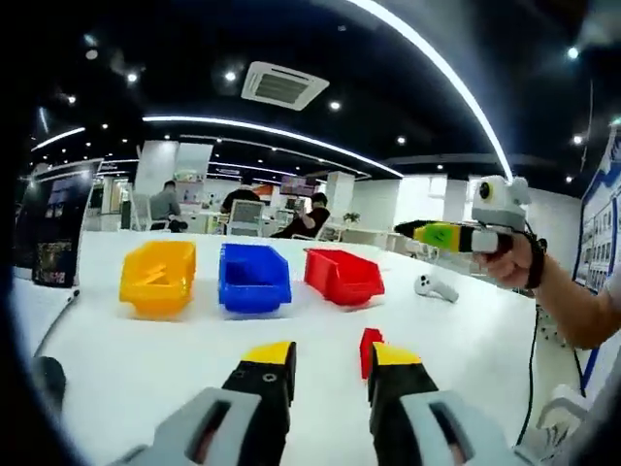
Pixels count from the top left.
Depth reading at pixel (398, 272)? Give it in cm. Tell me briefly. Answer: Roughly 72.0 centimeters.
Report the depth value at pixel (277, 75). Give it in cm. Tell me briefly. Answer: 167.7 centimeters, roughly.
Is pixel (308, 284) or pixel (349, 118) the nearer one? Tell me briefly. Answer: It's pixel (308, 284).
Where along the depth axis is pixel (334, 120), counting from the camera? Give it in cm. Tell me briefly. Answer: Pixel (334, 120) sits about 288.3 centimeters away.
Tell me by how much pixel (208, 314) is farther from the camera than pixel (298, 377). Give it in cm. Tell me briefly. Answer: About 8.3 centimeters further away.
Calculate the distance from pixel (349, 118) to pixel (398, 272). Give it in cm. Tell me briefly. Answer: About 293.9 centimeters.
